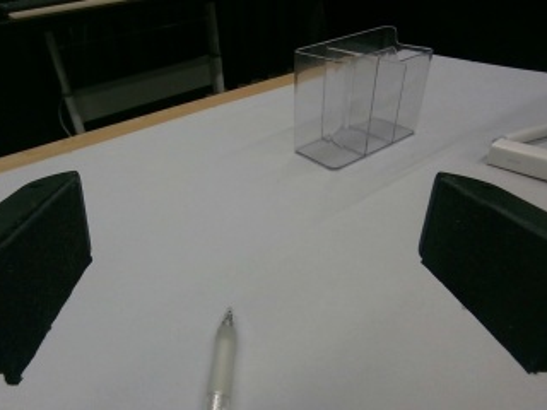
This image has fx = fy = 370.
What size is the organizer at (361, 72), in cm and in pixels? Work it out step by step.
Physical size ≈ 12.8 cm
Opposite edges: (363, 31), (363, 156)
Apparent size = 156 - 31 = 125 px
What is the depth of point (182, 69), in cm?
192.3
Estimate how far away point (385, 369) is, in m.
0.189
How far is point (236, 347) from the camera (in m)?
0.210
